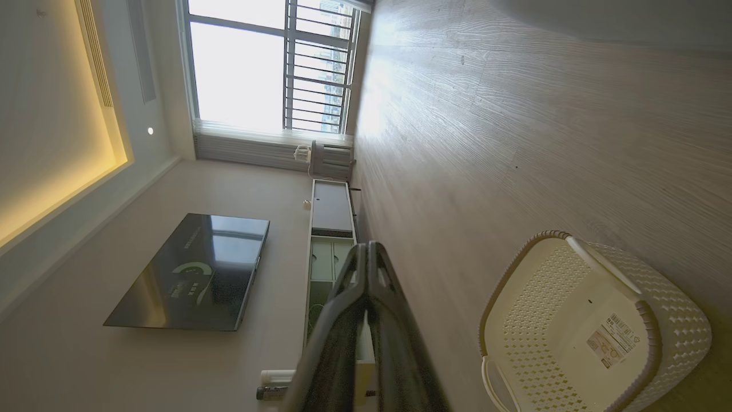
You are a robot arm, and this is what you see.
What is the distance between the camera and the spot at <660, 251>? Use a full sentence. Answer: From the viewpoint of this photo, the spot at <660, 251> is 1.3 ft away.
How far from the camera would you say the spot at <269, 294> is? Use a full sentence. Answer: Relative to the camera, the spot at <269, 294> sits at a depth of 6.7 ft.
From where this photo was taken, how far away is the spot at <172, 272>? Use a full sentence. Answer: By my estimate, the spot at <172, 272> is 6.5 ft from the camera.
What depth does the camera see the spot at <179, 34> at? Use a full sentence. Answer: The estimated depth of the spot at <179, 34> from the camera is 10.8 ft.
